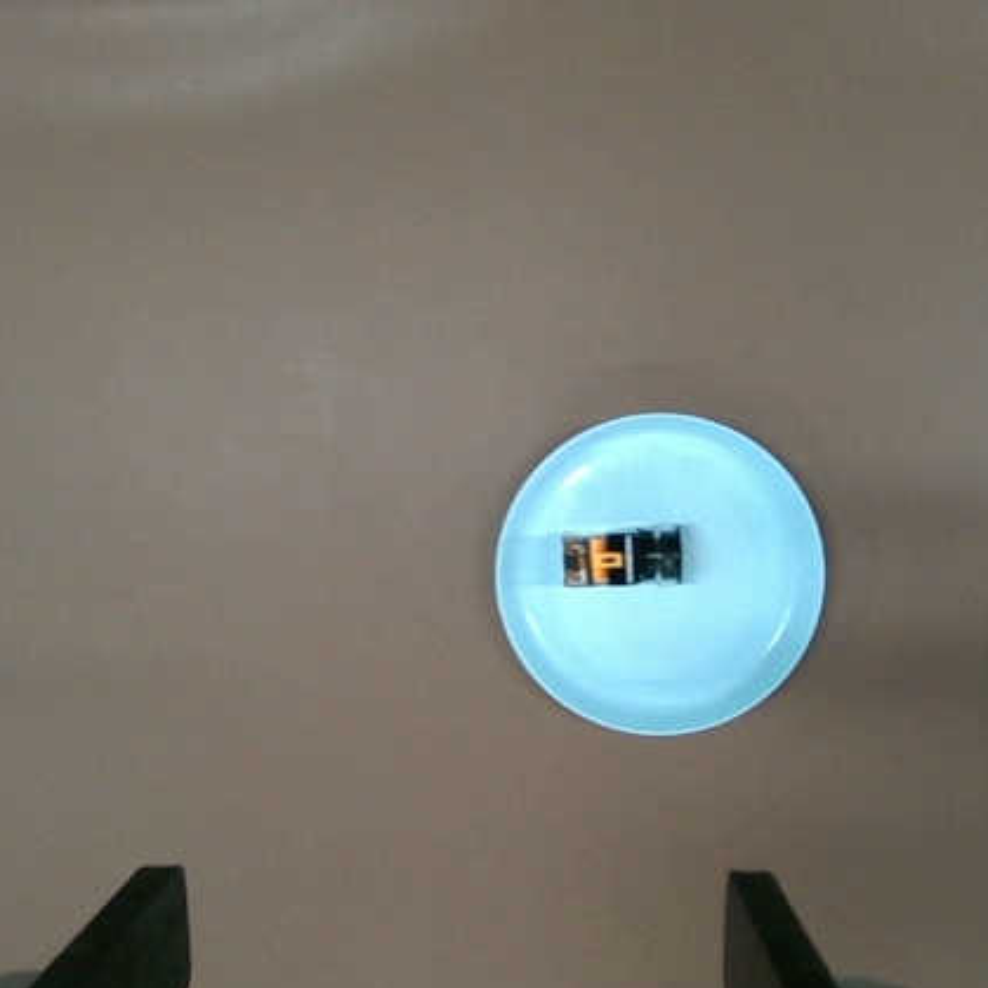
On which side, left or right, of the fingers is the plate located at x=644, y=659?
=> Looks like right.
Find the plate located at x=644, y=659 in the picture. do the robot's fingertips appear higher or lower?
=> In the picture, the robot's fingertips appear lower than the plate located at x=644, y=659.
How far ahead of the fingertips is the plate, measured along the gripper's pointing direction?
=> Roughly 0.376 m.
